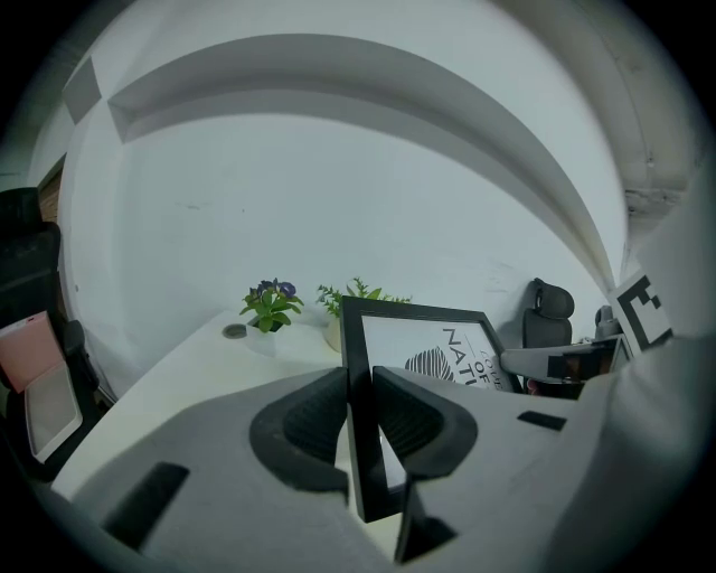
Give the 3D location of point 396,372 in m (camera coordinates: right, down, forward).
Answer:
(0.025, 0.056, 0.100)

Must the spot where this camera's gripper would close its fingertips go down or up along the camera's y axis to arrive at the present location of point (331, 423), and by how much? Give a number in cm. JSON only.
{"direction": "down", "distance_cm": 3.1}

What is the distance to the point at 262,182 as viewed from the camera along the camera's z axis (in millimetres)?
364

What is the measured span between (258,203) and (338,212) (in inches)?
8.33

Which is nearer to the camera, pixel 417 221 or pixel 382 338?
pixel 382 338

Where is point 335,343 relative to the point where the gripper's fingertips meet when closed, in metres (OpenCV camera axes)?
(-0.062, 0.083, 0.272)

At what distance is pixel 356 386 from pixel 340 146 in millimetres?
508

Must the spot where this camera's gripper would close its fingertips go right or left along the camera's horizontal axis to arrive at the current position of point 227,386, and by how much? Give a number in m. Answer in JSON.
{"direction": "left", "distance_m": 0.220}

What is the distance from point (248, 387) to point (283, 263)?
0.31 m

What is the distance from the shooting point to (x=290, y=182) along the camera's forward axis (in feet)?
1.23

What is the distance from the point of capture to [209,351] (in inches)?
10.27

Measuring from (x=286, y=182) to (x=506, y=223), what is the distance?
74.3 cm

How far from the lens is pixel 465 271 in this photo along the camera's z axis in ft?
1.68

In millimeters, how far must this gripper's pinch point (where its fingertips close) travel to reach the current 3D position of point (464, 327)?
124

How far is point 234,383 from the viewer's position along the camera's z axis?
22.1 centimetres

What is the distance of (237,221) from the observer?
14.93 inches

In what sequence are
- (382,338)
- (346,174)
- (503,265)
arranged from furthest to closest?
(503,265) → (346,174) → (382,338)

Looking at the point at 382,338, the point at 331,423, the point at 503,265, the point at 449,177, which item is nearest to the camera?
the point at 331,423

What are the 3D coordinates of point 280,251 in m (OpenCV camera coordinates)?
(-0.206, -0.090, 0.418)

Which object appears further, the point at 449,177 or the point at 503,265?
the point at 503,265

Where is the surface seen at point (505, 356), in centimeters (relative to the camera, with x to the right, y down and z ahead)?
(16.6, 8.1, 14.6)

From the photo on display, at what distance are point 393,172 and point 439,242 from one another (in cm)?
24.0

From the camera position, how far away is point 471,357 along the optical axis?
145 millimetres

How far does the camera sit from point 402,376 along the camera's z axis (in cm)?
9.4

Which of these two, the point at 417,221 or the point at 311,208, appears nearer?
the point at 311,208

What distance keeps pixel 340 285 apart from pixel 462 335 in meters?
0.35

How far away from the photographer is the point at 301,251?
16.79 inches
